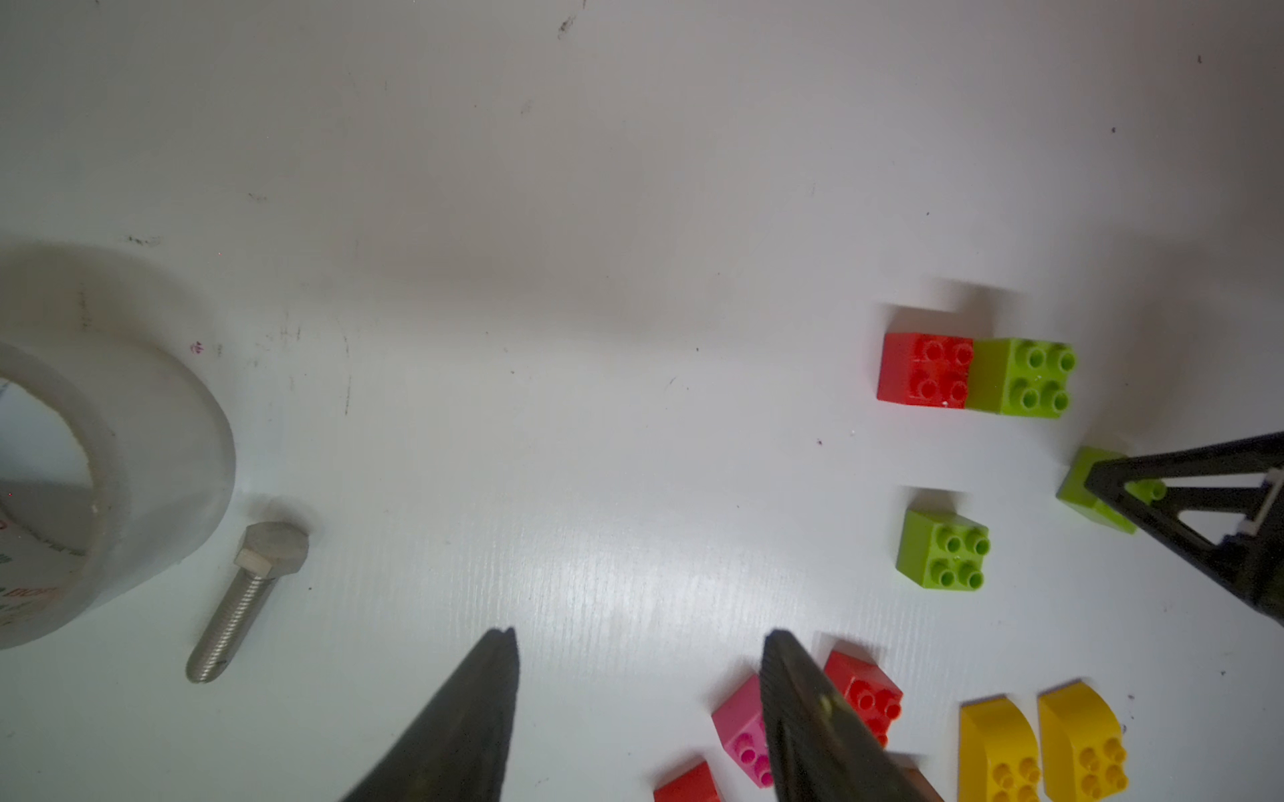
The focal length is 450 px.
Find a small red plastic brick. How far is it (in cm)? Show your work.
Location: (925, 360)
Opposite edges: (922, 405), (929, 335)
Size in the image = √((929 - 922)² + (405 - 335)²) = 70 px
Actual size ≈ 3.1 cm
Distance = focal length · actual size / size in the image = 450 · 3.1 / 70 = 19.9 cm
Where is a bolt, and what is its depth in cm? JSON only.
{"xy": [274, 544], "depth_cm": 17.8}
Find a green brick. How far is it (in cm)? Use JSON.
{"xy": [943, 541], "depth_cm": 21.8}
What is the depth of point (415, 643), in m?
0.205
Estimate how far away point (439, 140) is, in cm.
18.5
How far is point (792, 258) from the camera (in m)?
0.213
